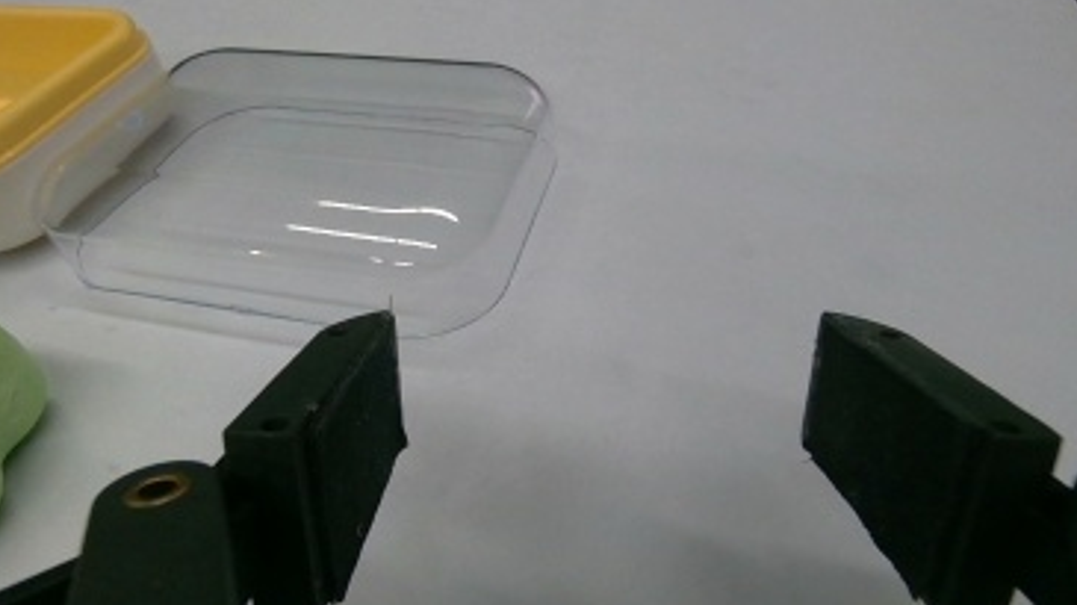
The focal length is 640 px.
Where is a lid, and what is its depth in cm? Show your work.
Location: (329, 190)
Opposite edges: (50, 176), (539, 205)
Apparent size = sqrt((539 - 50)**2 + (205 - 176)**2) = 490 px
True size ~ 13.9 cm
Distance = focal length * true size / apparent size = 640 * 13.9 / 490 = 18.2 cm
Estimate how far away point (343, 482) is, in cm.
7.5
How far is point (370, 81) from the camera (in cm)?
24.2
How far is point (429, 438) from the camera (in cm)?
13.9
